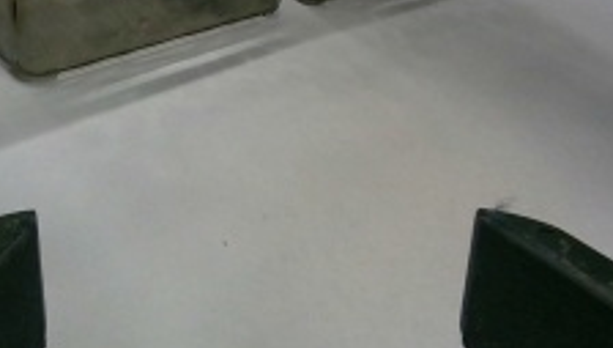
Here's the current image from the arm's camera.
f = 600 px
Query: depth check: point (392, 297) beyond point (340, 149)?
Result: nope
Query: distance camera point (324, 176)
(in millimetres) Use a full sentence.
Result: Seen from the camera, point (324, 176) lies at a depth of 231 mm.
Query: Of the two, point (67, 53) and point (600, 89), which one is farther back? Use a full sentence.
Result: Between point (67, 53) and point (600, 89), the one lying at greater depth is point (600, 89).
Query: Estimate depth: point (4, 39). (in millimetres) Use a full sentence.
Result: In this image, the depth of point (4, 39) is roughly 207 mm.
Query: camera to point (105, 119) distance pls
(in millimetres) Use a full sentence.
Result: The range from the camera to point (105, 119) is 213 mm.
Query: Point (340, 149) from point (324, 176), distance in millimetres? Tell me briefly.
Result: Straight-line distance, point (340, 149) to point (324, 176): 21 mm.
